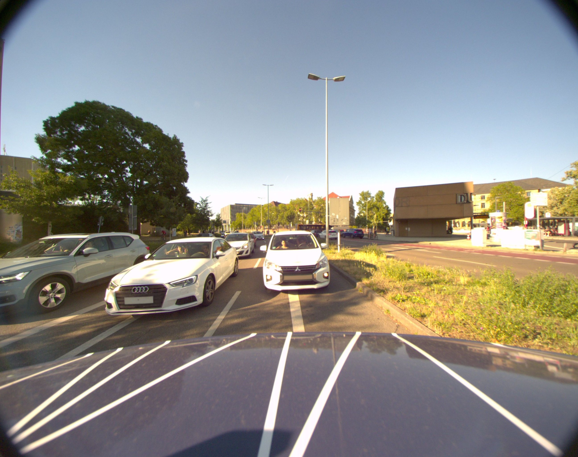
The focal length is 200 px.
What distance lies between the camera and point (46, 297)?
4.18m

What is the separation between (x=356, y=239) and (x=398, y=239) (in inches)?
223

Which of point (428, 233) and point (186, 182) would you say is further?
point (186, 182)

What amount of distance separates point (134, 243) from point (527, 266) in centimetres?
1511

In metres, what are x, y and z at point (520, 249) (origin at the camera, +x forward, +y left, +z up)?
(13.38, -15.16, -1.25)

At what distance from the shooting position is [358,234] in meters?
31.3

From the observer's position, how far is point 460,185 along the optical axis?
27.3m

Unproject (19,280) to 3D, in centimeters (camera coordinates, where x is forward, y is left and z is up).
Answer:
(381, 507, -93)

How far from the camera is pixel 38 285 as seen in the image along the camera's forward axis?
4.00 meters

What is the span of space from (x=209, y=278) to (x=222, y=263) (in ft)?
3.52

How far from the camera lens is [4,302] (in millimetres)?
3589

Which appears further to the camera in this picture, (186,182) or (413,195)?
(186,182)

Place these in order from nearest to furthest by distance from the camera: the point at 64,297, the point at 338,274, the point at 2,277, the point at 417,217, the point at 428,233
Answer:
the point at 2,277 < the point at 64,297 < the point at 338,274 < the point at 417,217 < the point at 428,233

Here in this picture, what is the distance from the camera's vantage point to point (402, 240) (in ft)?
85.4

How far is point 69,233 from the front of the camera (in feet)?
91.7

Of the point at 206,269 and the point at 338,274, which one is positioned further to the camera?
the point at 338,274

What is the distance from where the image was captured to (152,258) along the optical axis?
15.9 ft

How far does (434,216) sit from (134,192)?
41.8 meters

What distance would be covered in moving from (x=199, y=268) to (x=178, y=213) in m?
19.5

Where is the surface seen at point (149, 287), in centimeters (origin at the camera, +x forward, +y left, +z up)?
(354, 245, -98)

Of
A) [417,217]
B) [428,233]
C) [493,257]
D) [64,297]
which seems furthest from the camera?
[428,233]

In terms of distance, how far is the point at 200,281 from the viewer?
4000 mm

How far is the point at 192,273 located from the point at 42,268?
325 centimetres
